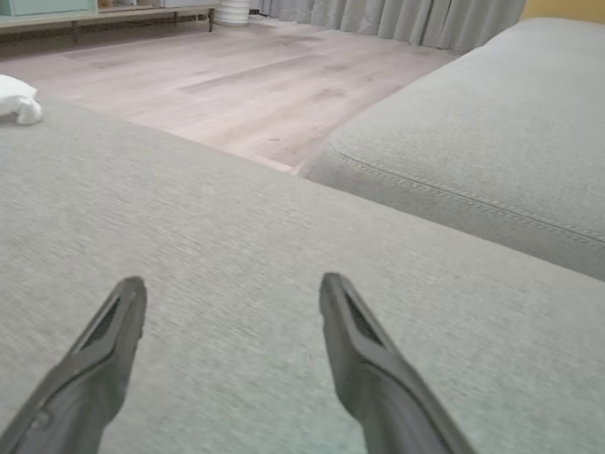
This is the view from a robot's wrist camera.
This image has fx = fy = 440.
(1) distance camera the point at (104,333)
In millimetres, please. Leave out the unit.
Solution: 84
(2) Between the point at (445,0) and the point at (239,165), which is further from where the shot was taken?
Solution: point at (445,0)
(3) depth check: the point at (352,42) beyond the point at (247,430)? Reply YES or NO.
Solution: YES
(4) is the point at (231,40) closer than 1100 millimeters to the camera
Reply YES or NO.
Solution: NO
